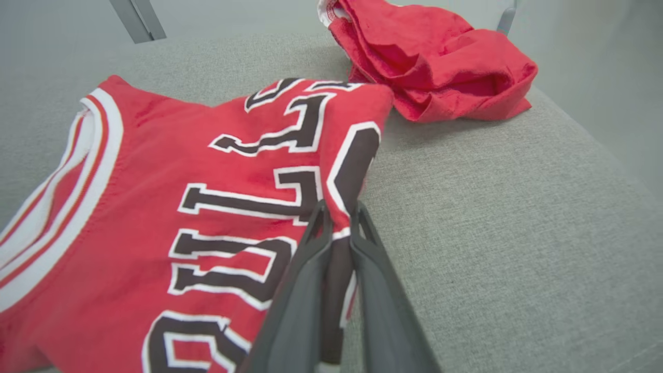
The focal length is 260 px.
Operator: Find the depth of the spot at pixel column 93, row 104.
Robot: Measured from the camera, the spot at pixel column 93, row 104 is 16.1 centimeters away.
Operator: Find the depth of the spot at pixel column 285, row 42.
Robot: Measured from the camera, the spot at pixel column 285, row 42 is 29.7 centimeters away.
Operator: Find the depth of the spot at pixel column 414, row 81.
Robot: Measured from the camera, the spot at pixel column 414, row 81 is 16.1 centimeters away.
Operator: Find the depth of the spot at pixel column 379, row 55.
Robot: Measured from the camera, the spot at pixel column 379, row 55 is 17.2 centimeters away.
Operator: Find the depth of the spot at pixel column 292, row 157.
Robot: Measured from the camera, the spot at pixel column 292, row 157 is 10.9 centimeters away.
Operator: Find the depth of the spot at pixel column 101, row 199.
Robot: Measured from the camera, the spot at pixel column 101, row 199 is 12.4 centimeters away.
